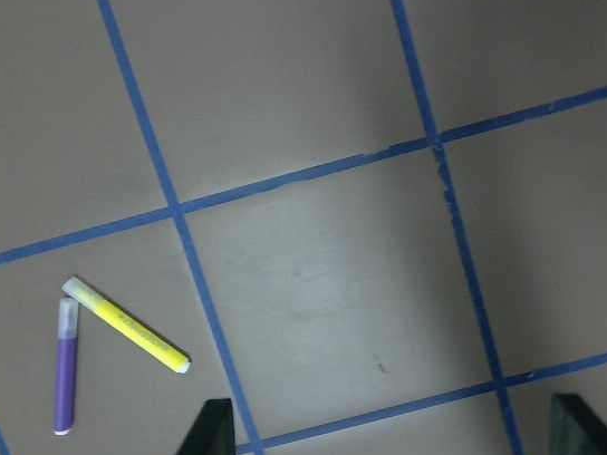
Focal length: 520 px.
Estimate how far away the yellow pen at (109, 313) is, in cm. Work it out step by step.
Actual size ≈ 13.4 cm
Edge pixels: (66, 282), (187, 368)
Apparent size = √((187 − 66)² + (368 − 282)²) = 148 px
Distance from the camera = focal length × actual size / apparent size = 520 × 13.4 / 148 = 47.1 cm
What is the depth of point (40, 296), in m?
0.479
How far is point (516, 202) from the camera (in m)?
0.463
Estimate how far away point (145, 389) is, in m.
0.493
